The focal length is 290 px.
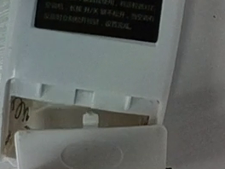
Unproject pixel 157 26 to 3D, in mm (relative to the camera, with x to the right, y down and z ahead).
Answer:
(14, -17, 86)

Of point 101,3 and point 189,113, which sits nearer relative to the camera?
point 101,3

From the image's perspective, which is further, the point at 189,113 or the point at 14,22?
the point at 189,113

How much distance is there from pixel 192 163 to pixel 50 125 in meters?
0.06

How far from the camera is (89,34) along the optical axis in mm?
85

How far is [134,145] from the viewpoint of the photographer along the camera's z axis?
0.09m

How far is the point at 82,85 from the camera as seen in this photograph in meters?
0.09

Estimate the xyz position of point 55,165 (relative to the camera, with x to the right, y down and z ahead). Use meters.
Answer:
(-0.018, 0.027, 0.091)

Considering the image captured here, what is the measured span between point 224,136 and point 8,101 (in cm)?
8.3

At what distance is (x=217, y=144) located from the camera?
0.370 feet

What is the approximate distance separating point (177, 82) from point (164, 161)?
3.0 centimetres

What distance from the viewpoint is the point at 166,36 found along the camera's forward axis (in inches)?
3.39

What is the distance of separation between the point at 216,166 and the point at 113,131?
5.3 centimetres

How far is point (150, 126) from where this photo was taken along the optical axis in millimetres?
92

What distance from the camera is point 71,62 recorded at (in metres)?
0.09

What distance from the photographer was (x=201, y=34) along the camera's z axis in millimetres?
104
